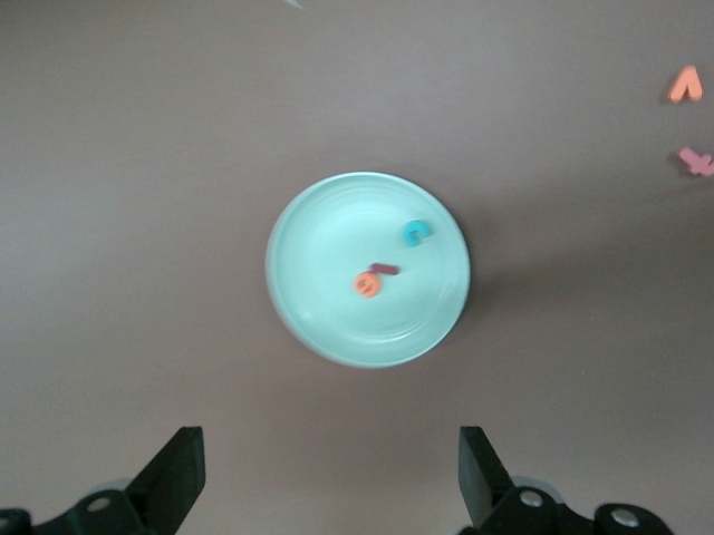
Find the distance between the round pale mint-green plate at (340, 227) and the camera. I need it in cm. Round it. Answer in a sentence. Its depth is about 44 cm.
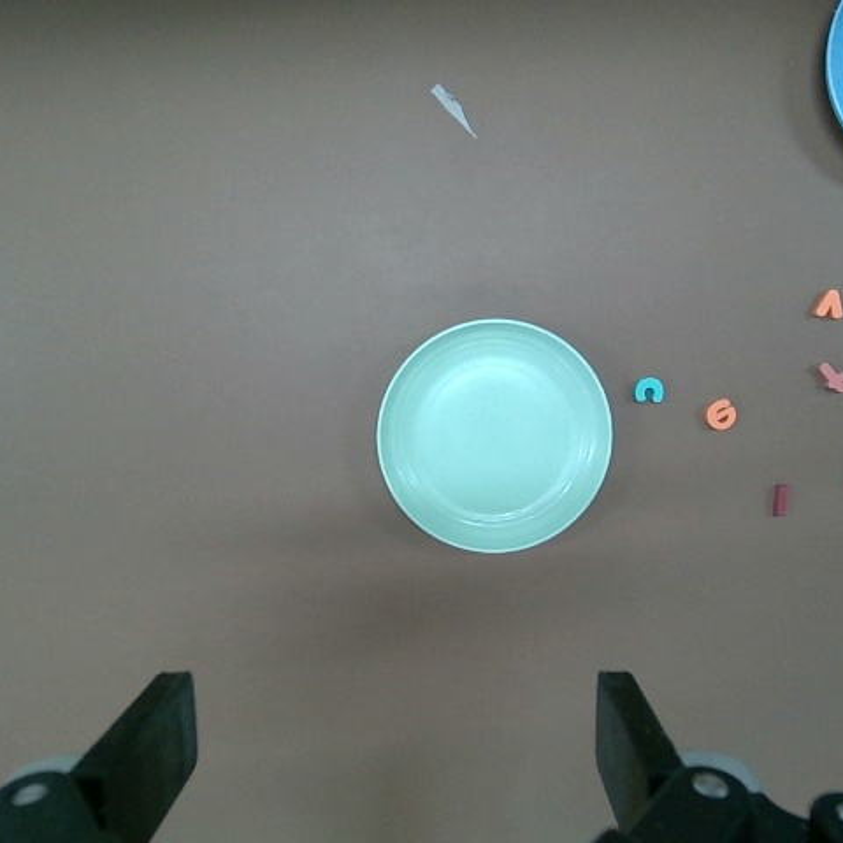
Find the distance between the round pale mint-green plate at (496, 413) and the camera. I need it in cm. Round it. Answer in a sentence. Its depth is about 59 cm.
